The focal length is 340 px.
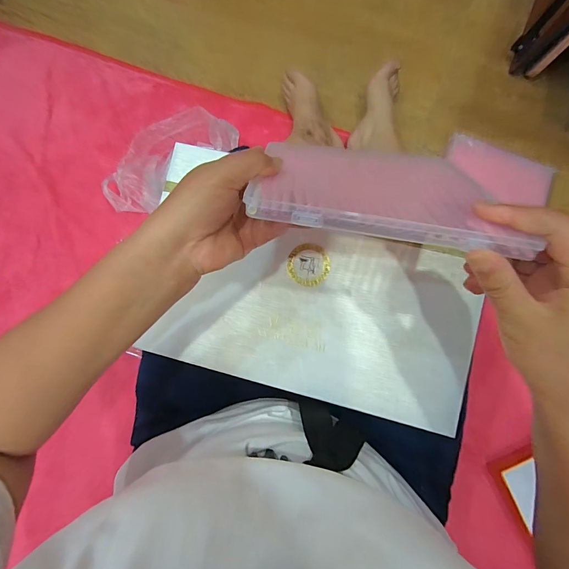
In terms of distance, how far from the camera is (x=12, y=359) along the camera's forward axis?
0.24 metres

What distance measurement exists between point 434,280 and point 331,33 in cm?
74.0

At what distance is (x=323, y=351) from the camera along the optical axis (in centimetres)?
38.2

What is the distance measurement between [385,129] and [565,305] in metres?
0.55

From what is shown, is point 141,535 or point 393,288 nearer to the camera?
point 141,535

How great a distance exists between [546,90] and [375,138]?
465 millimetres

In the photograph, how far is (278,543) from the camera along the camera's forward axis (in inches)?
8.09

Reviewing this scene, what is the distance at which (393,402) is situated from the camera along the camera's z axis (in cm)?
37.9

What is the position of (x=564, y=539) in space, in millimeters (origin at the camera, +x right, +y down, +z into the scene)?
(207, 188, 282)

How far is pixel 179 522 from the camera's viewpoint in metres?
0.20

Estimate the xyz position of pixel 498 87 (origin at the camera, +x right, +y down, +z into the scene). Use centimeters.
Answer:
(50.3, -47.0, 81.0)

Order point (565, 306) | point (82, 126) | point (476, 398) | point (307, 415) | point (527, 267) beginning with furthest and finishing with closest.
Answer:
point (82, 126), point (476, 398), point (307, 415), point (527, 267), point (565, 306)

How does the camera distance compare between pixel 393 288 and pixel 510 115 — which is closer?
pixel 393 288

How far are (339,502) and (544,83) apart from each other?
39.58 inches

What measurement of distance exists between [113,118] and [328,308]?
0.72m

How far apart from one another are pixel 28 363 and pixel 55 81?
89.4 cm

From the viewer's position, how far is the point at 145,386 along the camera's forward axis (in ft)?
1.48

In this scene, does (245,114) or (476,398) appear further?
(245,114)

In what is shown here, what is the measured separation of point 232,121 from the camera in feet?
2.50

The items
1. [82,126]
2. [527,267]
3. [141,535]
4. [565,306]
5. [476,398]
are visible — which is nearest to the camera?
[141,535]

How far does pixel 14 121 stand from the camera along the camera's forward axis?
75.9cm

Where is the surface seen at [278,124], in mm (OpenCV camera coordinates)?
(-17, -380, 777)

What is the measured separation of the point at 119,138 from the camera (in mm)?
746
